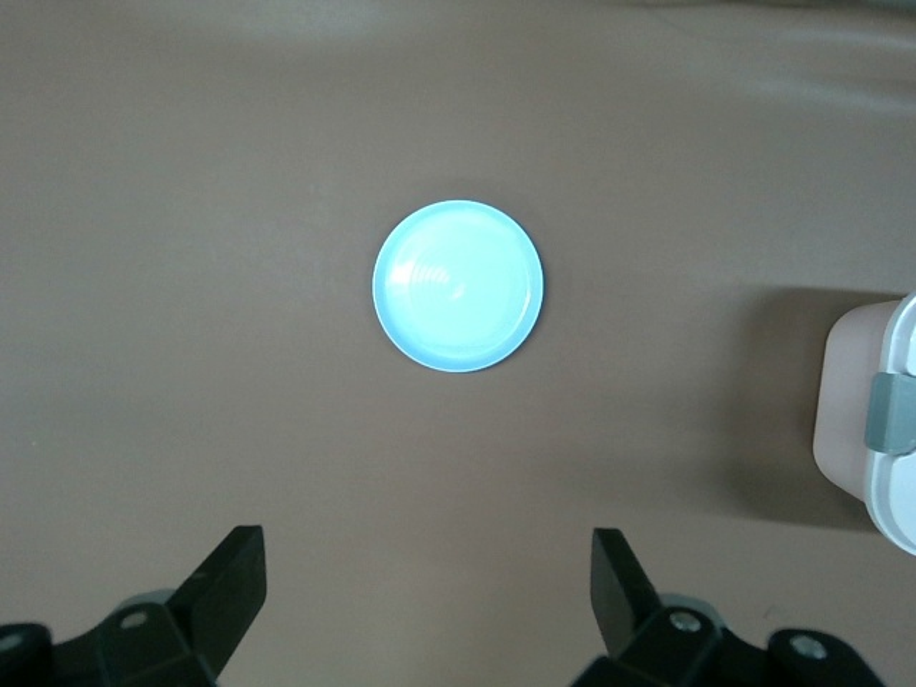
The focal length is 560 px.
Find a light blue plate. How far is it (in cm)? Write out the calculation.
Location: (460, 275)
Endpoints: (372, 286), (543, 286)
Apparent size = 543 - 372 = 171 px
True size ≈ 18.6 cm
Distance = focal length · true size / apparent size = 560 · 18.6 / 171 = 60.9 cm
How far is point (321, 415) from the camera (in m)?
0.637
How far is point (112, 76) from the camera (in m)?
0.633
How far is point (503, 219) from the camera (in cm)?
59.6
